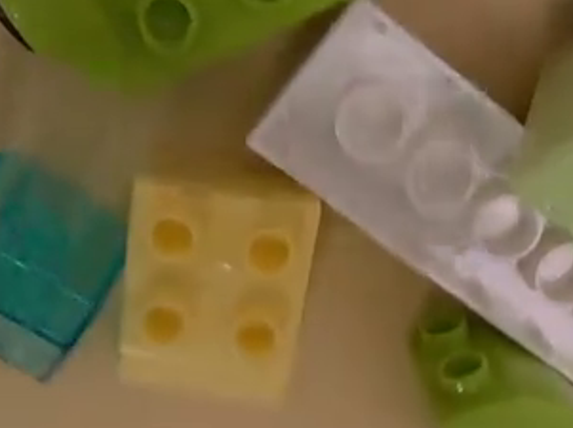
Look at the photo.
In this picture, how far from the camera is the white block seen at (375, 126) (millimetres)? 129 millimeters
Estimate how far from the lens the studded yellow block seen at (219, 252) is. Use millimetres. 132 millimeters
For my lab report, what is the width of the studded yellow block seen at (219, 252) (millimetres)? 32 millimeters
